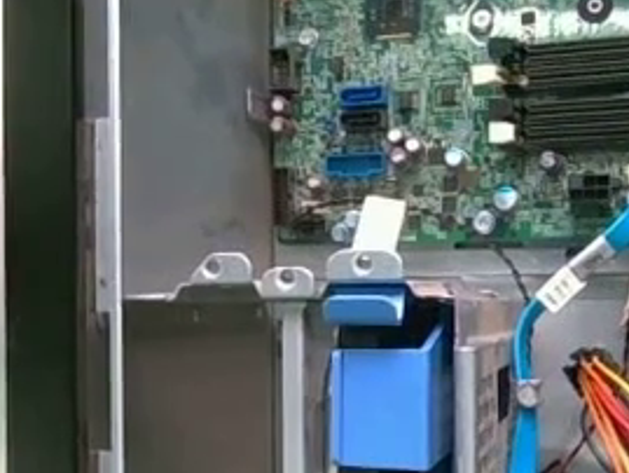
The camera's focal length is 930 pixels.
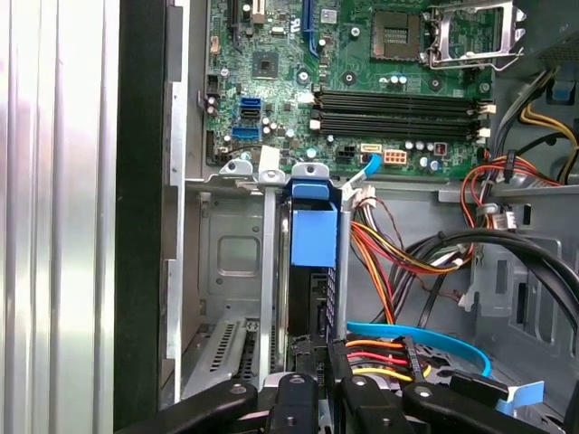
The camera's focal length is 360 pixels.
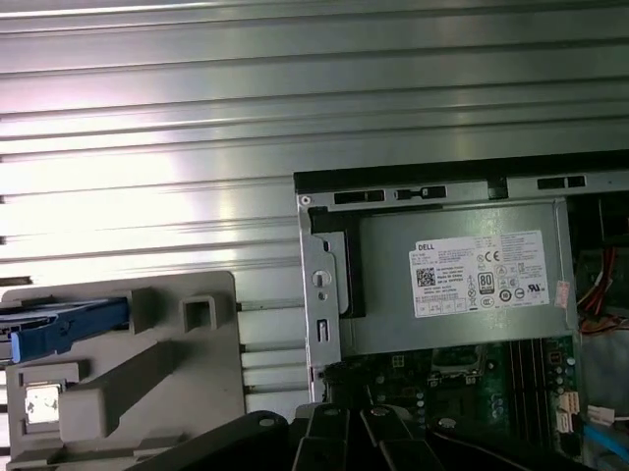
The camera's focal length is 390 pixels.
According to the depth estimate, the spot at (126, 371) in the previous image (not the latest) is 0.152 meters from the camera.
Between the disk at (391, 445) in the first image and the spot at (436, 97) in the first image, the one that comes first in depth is the disk at (391, 445) in the first image.
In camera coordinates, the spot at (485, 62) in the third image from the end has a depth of 0.344 meters.
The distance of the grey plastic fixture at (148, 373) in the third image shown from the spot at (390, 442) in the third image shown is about 0.263 meters.
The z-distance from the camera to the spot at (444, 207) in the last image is 0.217 meters.
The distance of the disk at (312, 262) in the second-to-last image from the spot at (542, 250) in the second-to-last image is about 0.158 meters.
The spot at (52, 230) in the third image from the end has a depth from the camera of 0.214 meters.
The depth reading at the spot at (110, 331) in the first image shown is 0.216 meters.
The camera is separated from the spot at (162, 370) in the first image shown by 0.277 meters.
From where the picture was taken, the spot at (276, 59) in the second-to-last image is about 0.305 meters away.
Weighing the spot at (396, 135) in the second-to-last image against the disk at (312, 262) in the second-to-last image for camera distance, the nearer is the disk at (312, 262) in the second-to-last image.
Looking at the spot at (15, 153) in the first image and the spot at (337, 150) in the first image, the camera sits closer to the spot at (15, 153) in the first image.
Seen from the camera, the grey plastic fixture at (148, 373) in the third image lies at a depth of 0.305 meters.
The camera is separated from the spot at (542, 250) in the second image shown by 0.223 meters.
